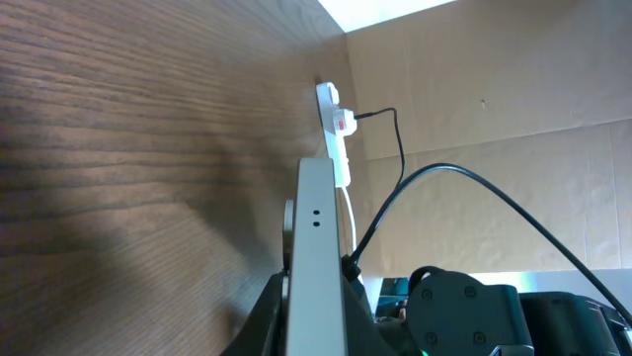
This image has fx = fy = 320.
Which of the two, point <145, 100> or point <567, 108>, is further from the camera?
point <567, 108>
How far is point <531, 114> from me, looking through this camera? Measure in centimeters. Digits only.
90.7
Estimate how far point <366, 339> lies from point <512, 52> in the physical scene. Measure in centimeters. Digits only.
106.3
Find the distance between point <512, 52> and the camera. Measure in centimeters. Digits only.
89.5
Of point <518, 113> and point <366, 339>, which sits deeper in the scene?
point <518, 113>
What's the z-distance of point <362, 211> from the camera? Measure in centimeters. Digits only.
90.7
